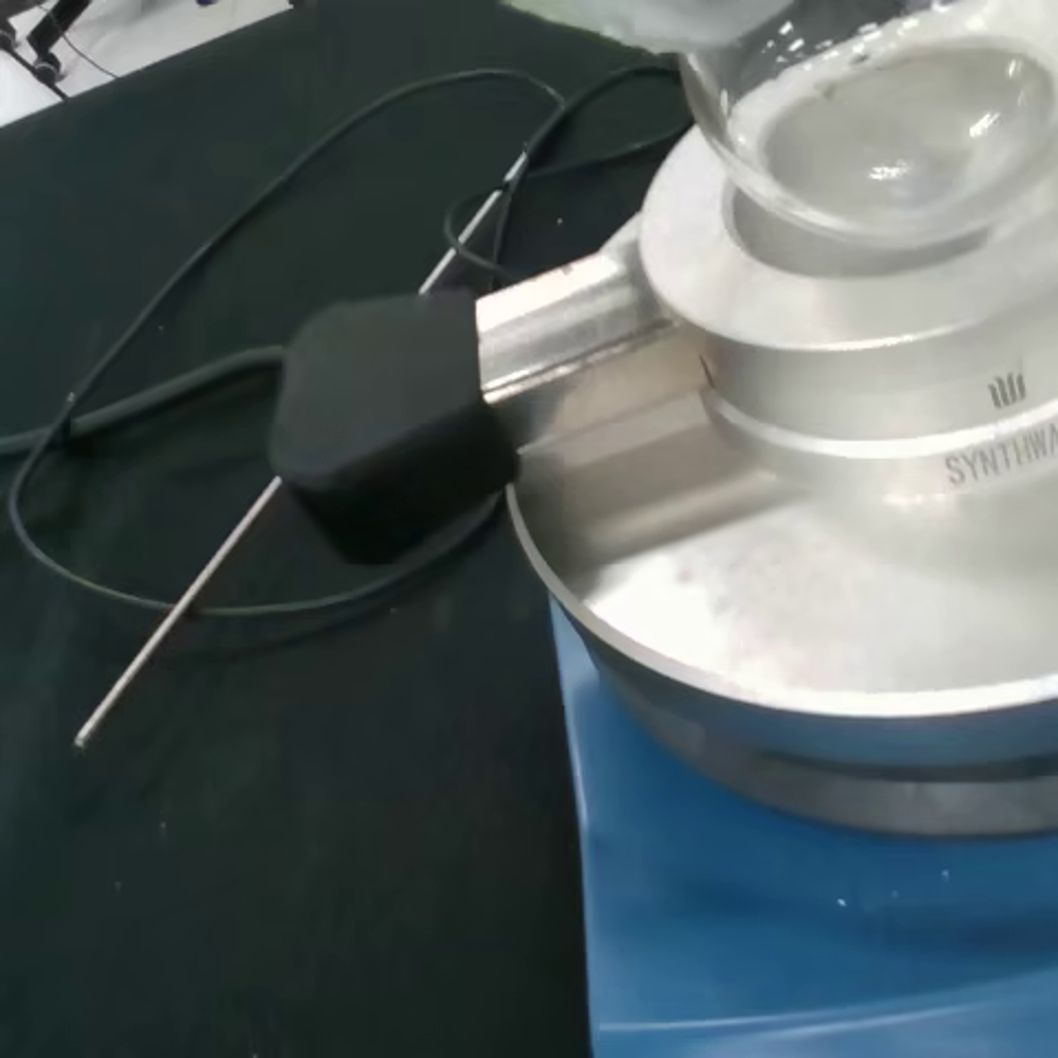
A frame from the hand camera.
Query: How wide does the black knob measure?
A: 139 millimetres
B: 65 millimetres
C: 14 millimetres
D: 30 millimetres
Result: D: 30 millimetres
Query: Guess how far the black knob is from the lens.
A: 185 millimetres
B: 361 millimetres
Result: A: 185 millimetres
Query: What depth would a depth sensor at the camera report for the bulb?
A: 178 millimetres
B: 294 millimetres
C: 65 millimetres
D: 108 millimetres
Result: A: 178 millimetres
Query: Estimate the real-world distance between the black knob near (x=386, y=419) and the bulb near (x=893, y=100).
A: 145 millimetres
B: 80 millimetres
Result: B: 80 millimetres
